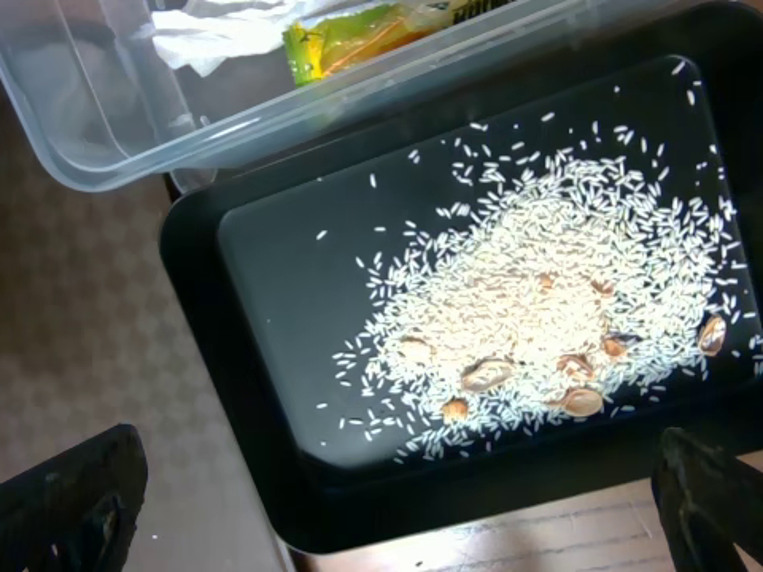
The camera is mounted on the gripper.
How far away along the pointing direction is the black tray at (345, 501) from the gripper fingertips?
About 13.8 centimeters
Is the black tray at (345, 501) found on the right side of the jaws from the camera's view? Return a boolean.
False
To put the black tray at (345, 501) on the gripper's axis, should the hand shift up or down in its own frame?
Down
